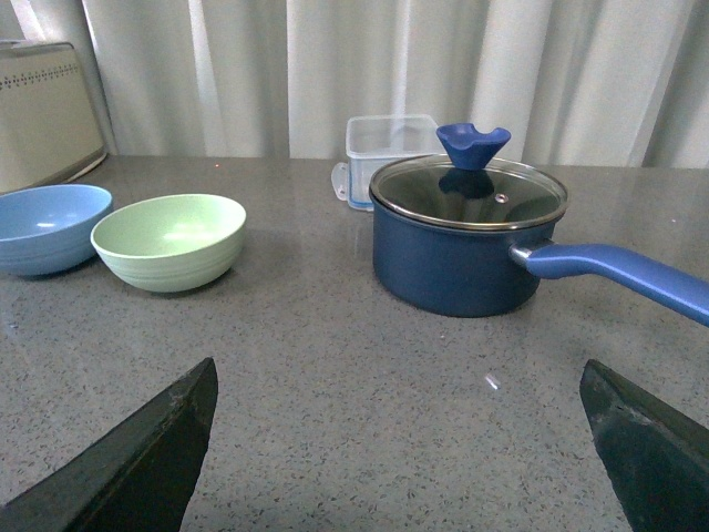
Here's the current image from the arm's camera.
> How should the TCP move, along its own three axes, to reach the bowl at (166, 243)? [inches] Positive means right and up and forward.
(-8.2, -5.4, 13.4)
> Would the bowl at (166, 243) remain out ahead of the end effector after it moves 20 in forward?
nope
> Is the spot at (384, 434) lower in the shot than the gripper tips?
yep
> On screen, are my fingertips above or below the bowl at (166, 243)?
below
